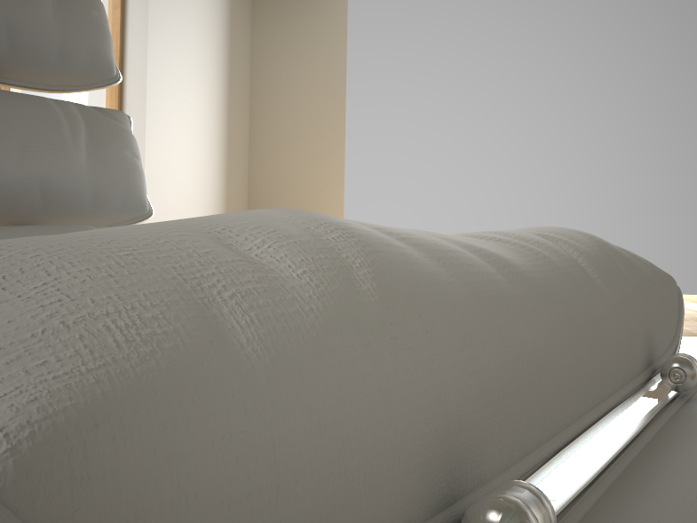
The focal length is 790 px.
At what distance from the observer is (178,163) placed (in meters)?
4.43

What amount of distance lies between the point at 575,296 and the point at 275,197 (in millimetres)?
5716

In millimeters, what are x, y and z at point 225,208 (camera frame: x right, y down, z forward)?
(-842, -366, 5407)

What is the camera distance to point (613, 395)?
371 millimetres

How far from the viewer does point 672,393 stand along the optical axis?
0.45 metres

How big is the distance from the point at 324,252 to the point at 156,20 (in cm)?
413

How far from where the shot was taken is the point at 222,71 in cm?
524

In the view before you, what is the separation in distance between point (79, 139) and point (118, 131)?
63 mm

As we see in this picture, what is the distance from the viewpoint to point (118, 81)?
875mm

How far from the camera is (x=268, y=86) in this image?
5986mm

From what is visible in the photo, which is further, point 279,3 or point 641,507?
point 279,3

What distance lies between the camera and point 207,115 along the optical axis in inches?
195

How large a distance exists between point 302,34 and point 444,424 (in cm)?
601

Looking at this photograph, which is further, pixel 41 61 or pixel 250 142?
pixel 250 142

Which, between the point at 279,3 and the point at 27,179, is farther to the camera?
the point at 279,3

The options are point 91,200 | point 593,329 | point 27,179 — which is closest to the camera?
point 593,329

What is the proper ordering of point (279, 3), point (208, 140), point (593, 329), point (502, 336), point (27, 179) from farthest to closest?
1. point (279, 3)
2. point (208, 140)
3. point (27, 179)
4. point (593, 329)
5. point (502, 336)

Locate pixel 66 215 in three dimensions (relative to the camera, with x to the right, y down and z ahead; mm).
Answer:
(-269, -45, 763)

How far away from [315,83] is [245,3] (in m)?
0.78

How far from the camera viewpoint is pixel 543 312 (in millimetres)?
306

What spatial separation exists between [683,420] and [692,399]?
6 centimetres

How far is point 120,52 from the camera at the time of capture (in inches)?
154

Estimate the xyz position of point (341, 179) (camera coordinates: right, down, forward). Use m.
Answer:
(-0.05, -0.62, 5.94)
